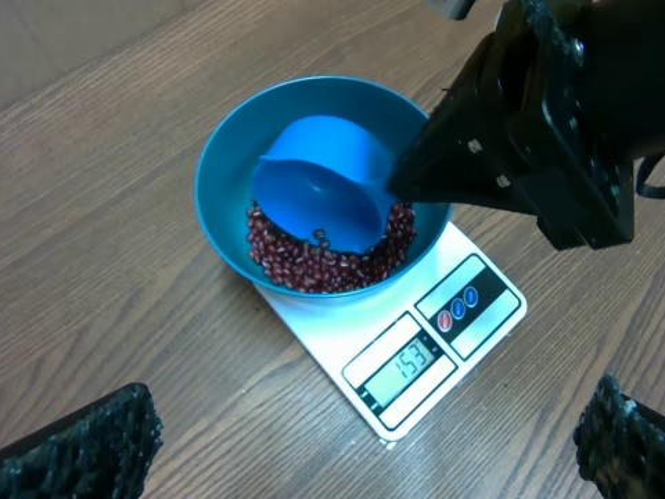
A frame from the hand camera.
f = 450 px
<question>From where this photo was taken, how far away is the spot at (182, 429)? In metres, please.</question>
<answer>0.330m</answer>
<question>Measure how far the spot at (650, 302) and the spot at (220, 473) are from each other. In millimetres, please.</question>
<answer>356mm</answer>
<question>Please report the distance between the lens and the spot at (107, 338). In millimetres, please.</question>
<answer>363mm</answer>
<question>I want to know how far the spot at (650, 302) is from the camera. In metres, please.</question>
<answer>0.344m</answer>
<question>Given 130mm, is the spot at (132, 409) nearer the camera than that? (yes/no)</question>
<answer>Yes</answer>
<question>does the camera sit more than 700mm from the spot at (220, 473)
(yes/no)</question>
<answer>No</answer>
